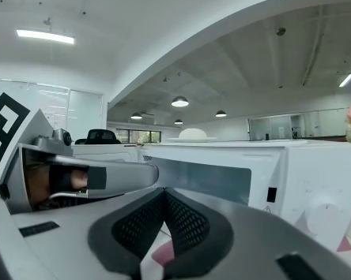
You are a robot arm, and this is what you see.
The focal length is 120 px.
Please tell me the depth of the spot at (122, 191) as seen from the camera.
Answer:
9.9 centimetres
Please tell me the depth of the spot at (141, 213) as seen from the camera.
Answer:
7.5 centimetres
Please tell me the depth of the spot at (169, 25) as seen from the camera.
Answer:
130.6 centimetres
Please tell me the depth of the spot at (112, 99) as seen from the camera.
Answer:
283.4 centimetres
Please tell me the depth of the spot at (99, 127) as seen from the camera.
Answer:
295.0 centimetres
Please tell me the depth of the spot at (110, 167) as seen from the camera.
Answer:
9.7 centimetres
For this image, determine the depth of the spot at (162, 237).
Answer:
27.9 centimetres
